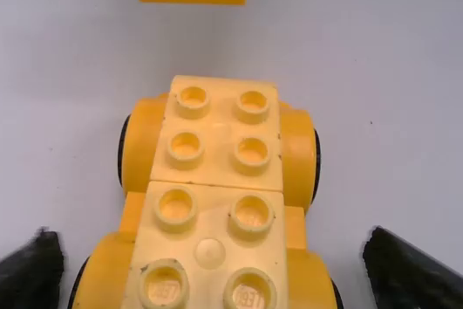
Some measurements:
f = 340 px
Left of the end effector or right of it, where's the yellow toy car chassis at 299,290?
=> Right
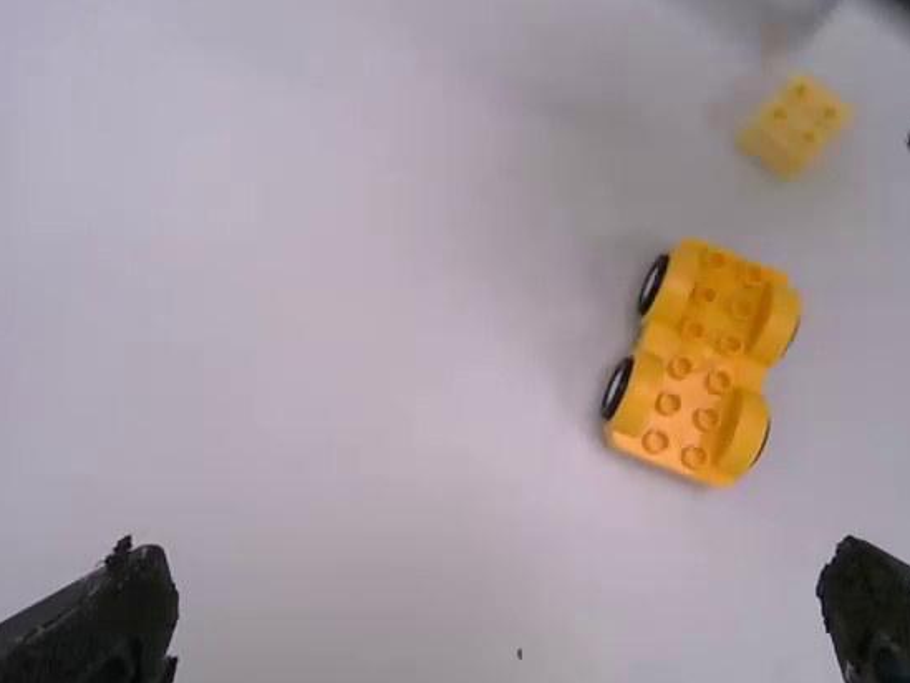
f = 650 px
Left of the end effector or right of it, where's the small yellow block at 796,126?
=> Right
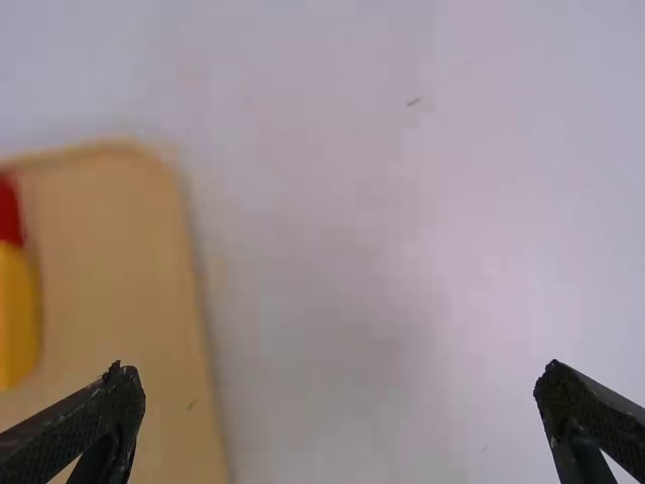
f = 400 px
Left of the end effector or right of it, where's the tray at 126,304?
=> Left
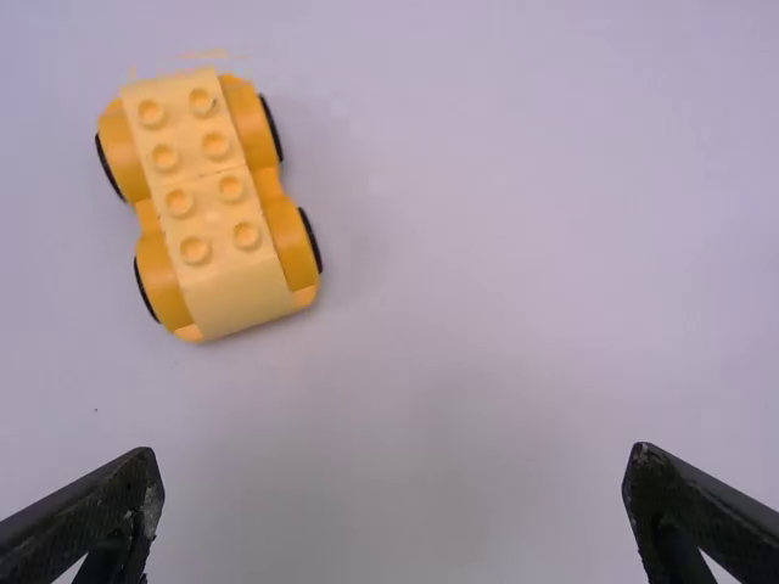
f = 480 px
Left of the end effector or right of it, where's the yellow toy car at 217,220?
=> Left
